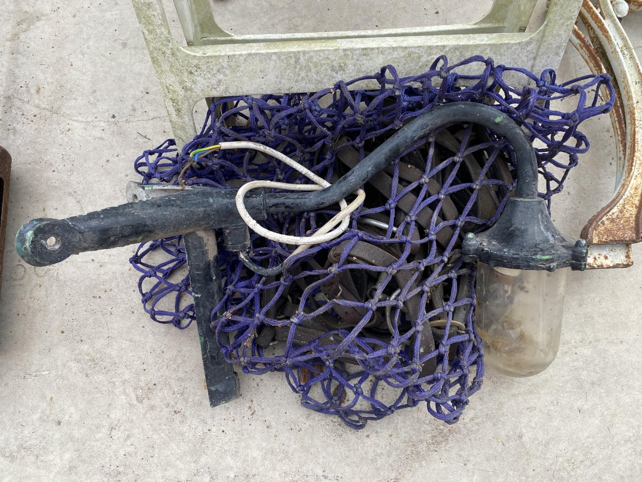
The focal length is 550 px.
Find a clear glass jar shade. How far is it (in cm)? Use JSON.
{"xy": [520, 317], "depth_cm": 65.2}
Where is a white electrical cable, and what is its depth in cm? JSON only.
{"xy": [311, 176], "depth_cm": 64.1}
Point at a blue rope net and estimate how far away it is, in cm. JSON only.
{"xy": [412, 249], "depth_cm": 64.7}
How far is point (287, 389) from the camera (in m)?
0.77
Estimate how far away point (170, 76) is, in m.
0.62
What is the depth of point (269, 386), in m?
0.77
